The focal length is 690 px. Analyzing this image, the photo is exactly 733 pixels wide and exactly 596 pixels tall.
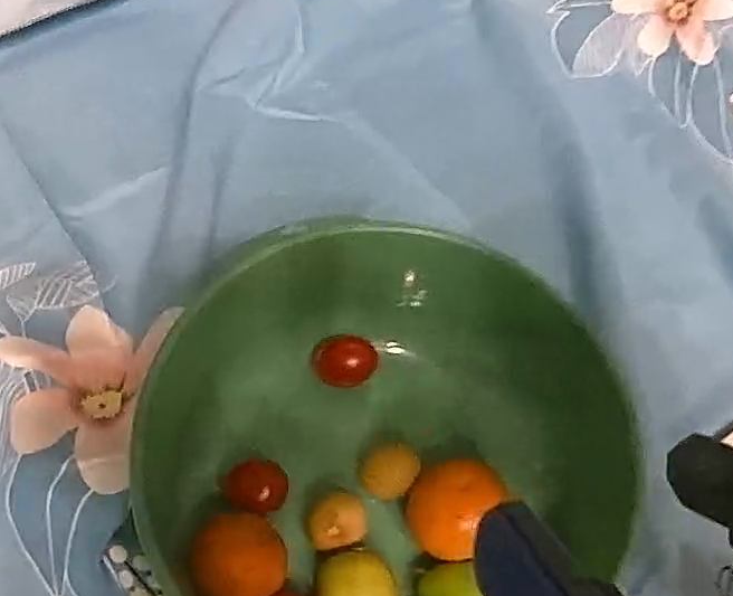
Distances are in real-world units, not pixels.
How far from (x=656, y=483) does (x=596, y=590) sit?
0.280m

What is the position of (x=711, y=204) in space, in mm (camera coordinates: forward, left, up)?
(467, -264, 69)

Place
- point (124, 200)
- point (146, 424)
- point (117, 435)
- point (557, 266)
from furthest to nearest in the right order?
point (557, 266) > point (124, 200) > point (117, 435) > point (146, 424)

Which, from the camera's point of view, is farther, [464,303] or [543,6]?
[543,6]

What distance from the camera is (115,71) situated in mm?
440

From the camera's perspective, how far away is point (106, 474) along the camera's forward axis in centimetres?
26.6

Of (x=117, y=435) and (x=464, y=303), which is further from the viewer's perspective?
(x=464, y=303)

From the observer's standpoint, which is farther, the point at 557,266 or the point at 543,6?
the point at 543,6

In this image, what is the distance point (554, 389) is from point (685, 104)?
1.120 feet

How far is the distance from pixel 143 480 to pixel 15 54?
0.376 metres

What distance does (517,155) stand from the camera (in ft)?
1.521

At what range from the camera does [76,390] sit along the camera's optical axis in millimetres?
298

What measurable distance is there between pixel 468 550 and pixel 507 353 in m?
0.097

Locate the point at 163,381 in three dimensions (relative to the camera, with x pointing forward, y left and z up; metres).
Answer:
(0.253, 0.077, -0.032)

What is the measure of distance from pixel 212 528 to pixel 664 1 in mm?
550

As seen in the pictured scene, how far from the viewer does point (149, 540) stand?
0.217 metres

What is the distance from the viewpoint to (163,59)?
1.473 ft

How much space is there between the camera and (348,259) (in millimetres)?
309

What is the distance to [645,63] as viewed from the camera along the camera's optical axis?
53.5cm

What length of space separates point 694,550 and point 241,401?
10.03 inches

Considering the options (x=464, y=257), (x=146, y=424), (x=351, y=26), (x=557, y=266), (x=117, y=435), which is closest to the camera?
(x=146, y=424)

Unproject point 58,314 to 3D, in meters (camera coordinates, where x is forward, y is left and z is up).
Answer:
(0.322, 0.155, -0.008)

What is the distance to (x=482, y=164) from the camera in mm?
454
